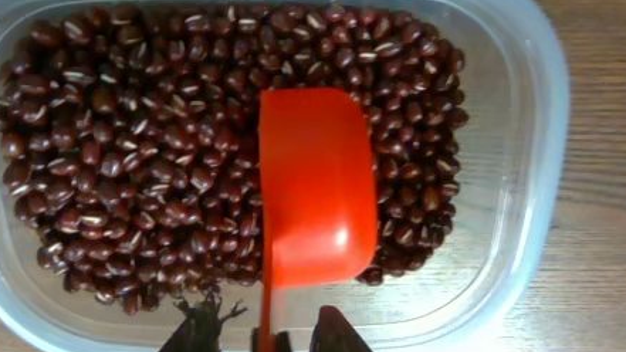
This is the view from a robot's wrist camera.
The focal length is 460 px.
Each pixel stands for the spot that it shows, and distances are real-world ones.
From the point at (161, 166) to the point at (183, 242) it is 2.7 centimetres.
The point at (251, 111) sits 13.3 centimetres from the camera.
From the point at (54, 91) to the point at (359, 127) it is 8.4 centimetres.
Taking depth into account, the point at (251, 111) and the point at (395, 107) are 4.5 centimetres apart.
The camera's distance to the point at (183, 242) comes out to 14.4 centimetres.
